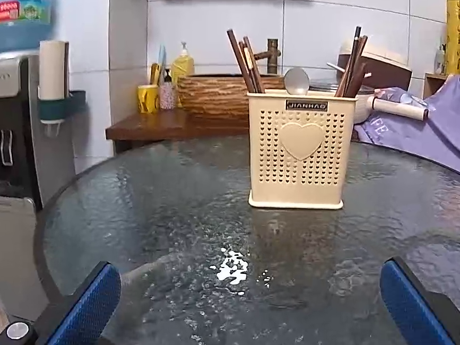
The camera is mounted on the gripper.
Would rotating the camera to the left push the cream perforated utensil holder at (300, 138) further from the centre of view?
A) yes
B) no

A

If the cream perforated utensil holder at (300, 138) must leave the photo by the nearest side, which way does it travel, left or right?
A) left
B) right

B

